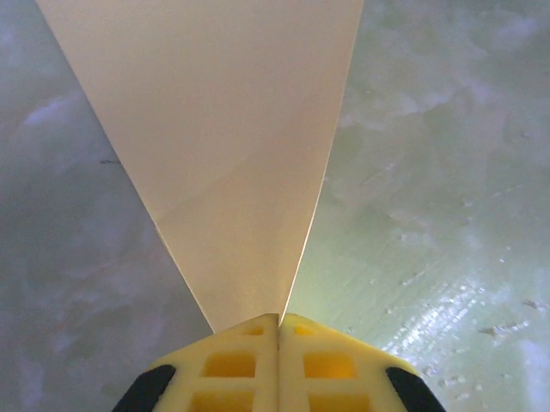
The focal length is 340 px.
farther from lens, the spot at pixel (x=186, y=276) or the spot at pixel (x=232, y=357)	the spot at pixel (x=186, y=276)
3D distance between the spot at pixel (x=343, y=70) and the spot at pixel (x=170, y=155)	74 millimetres
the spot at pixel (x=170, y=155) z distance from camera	122 millimetres
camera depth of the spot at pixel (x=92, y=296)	114 millimetres
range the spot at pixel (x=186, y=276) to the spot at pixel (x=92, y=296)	32 millimetres
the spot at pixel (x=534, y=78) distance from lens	134 millimetres
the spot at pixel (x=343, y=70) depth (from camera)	132 millimetres
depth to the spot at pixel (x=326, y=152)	126 millimetres
